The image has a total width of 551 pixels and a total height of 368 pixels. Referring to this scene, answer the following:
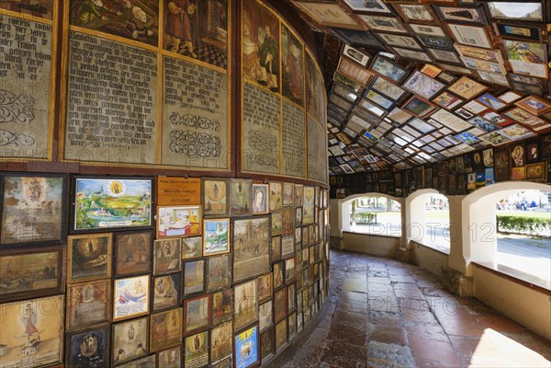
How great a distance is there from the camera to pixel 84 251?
222 centimetres

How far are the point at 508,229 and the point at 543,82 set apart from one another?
552 inches

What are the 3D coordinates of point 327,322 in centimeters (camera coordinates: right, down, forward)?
(96, 257, 509)

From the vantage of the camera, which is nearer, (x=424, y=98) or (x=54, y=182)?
(x=54, y=182)

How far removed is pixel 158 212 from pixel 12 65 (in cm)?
150

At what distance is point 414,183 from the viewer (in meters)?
9.31

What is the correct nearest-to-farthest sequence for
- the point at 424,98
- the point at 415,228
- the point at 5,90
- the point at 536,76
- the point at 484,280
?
1. the point at 5,90
2. the point at 536,76
3. the point at 424,98
4. the point at 484,280
5. the point at 415,228

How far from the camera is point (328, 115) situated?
8648 millimetres

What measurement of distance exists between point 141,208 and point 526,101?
489cm

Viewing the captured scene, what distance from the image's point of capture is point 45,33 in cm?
208

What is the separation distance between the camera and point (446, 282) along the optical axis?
7148 mm

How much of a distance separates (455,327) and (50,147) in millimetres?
6382

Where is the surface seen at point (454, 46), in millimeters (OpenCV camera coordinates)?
(1970, -1514, 3020)

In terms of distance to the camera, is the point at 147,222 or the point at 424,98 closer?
the point at 147,222

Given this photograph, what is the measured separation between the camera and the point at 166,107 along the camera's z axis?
261 cm

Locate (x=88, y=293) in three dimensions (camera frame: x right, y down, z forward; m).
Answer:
(-1.52, 0.89, 2.23)

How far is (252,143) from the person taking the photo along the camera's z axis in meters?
3.32

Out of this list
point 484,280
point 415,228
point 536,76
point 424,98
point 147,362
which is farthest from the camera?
point 415,228

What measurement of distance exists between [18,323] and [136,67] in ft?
7.16

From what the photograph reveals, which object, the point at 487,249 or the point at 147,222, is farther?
the point at 487,249

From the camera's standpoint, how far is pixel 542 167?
14.6 feet

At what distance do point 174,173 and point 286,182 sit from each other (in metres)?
1.70

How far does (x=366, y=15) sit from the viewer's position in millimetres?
3070
